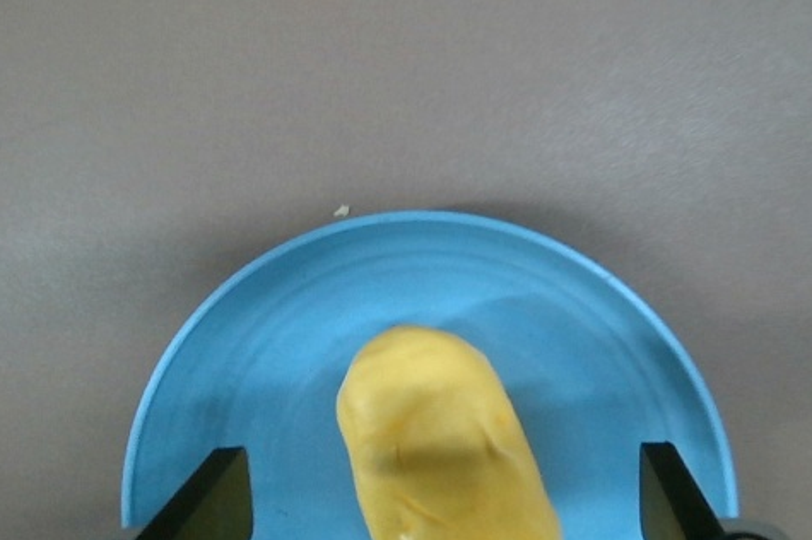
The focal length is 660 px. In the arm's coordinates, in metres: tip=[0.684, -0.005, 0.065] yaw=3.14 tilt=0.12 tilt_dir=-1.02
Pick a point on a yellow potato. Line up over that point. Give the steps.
Yellow potato: at (464, 528)
Going straight down, the gripper lands at: (456, 426)
Error right in the image ~ 0.002 m
Error up in the image ~ -0.027 m
Image right, in the arm's axes = (cos(yaw), sin(yaw)) = (cos(3.14), sin(3.14)) = (-1.000, 0.002)
Image up, in the arm's axes = (-sin(yaw), cos(yaw)) = (-0.002, -1.000)
Move = error right * image right + error up * image up = 0.002 * (-1.000, 0.002) + (-0.027) * (-0.002, -1.000) = (-0.002, 0.027) m
Goal = tip + move = (0.684, -0.005) + (-0.002, 0.027) = (0.682, 0.022) m
Distance to move = sqrt((-0.002)**2 + 0.027**2) = 0.027 m
Already lined up (within 0.02 m)? 0.027 >= 0.02, so no
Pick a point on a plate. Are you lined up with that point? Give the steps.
Plate: at (597, 378)
Going straight down, the gripper lands at: (456, 426)
Error right in the image ~ 0.044 m
Error up in the image ~ 0.005 m
Image right, in the arm's axes = (cos(yaw), sin(yaw)) = (cos(3.14), sin(3.14)) = (-1.000, 0.002)
Image up, in the arm's axes = (-sin(yaw), cos(yaw)) = (-0.002, -1.000)
Move = error right * image right + error up * image up = 0.044 * (-1.000, 0.002) + 0.005 * (-0.002, -1.000) = (-0.044, -0.005) m
Goal = tip + move = (0.684, -0.005) + (-0.044, -0.005) = (0.640, -0.010) m
Distance to move = sqrt((-0.044)**2 + (-0.005)**2) = 0.044 m
Lined up (within 0.02 m)? 0.044 >= 0.02, so no
